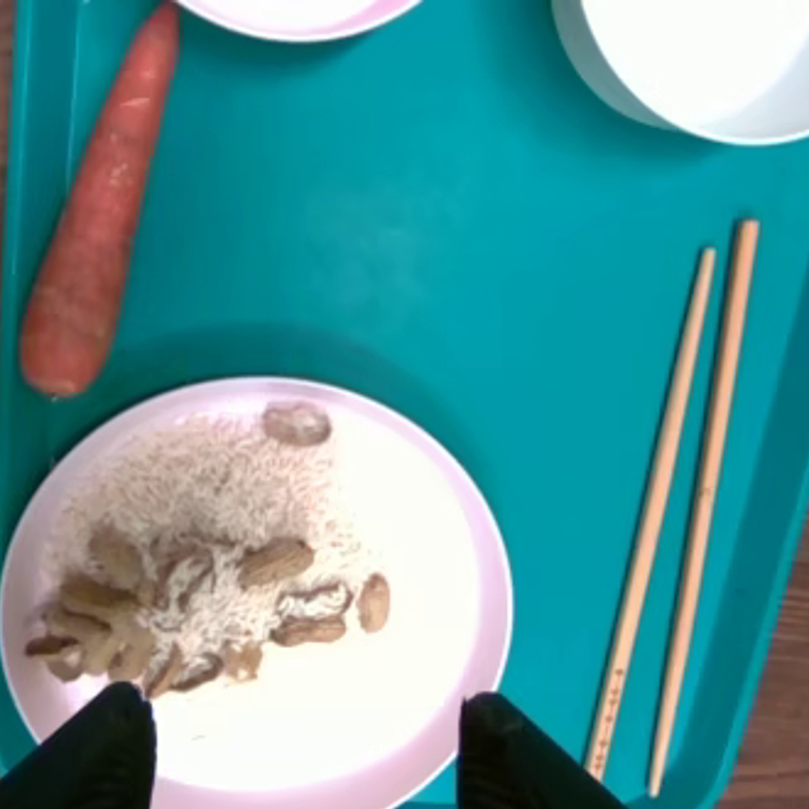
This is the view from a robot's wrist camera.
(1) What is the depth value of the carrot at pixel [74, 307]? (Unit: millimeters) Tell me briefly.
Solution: The depth is 250mm.
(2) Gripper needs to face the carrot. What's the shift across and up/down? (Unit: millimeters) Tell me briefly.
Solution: It needs 73mm to the left and 0mm up.
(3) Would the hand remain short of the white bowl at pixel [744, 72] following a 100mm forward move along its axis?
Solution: yes
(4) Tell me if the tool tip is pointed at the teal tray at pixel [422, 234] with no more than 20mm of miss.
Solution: no
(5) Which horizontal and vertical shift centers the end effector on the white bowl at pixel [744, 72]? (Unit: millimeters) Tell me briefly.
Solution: Shift 147mm to the right and 67mm up.
